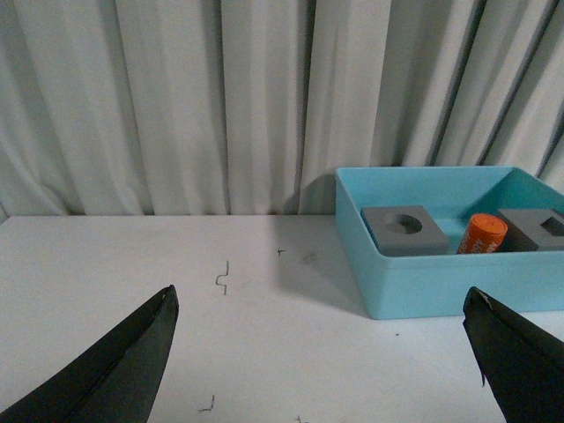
- Depth order question: does the point at column 354, row 373 come after the point at column 155, row 254 going away from the camera? Reply YES or NO.
- NO
- How far back from the lens is the point at column 416, row 223? (Unit: cm)
- 46.5 cm
- Tell me the distance from the viewpoint to the point at column 17, row 209. (Unit: cm)
- 61.3 cm
- From the camera's point of view, which is nearer: the point at column 389, row 103 or the point at column 174, row 212?
- the point at column 389, row 103
- Depth of the point at column 402, row 158 from the viewer? (Unit: cm)
- 58.9 cm
